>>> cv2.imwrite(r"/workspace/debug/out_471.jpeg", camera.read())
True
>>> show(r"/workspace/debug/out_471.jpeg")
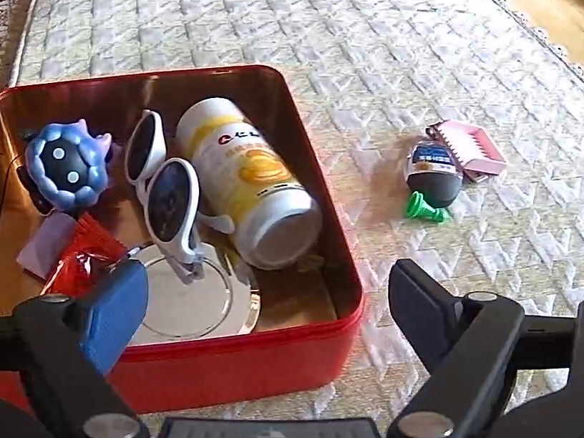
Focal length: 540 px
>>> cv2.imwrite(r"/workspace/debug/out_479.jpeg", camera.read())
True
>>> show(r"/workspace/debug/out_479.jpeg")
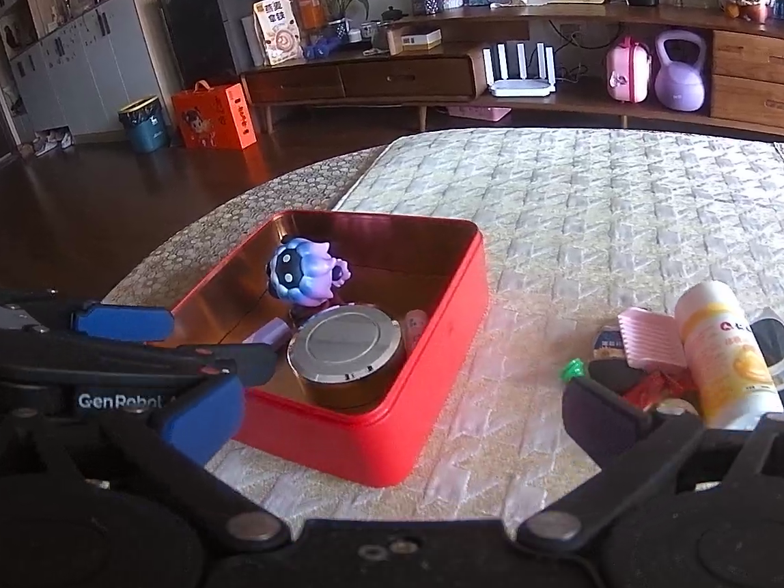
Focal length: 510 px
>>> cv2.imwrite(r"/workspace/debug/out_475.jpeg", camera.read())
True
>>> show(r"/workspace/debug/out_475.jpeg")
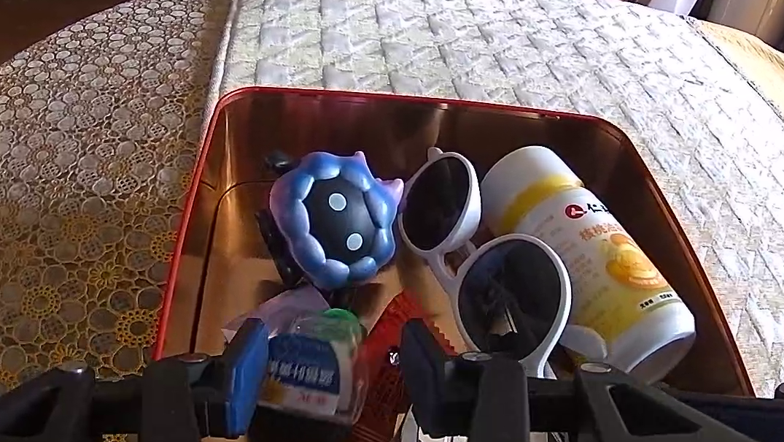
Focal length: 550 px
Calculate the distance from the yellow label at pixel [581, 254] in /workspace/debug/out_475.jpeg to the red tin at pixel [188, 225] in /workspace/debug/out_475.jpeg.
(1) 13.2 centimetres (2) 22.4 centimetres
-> (1) 13.2 centimetres
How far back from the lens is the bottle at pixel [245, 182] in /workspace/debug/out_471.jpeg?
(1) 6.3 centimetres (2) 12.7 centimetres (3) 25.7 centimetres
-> (3) 25.7 centimetres
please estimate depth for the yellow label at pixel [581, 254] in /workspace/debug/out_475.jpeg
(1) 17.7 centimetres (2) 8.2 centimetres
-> (1) 17.7 centimetres
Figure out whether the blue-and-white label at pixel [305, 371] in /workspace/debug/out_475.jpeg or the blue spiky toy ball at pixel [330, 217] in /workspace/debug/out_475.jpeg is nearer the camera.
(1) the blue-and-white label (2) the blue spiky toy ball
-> (1) the blue-and-white label
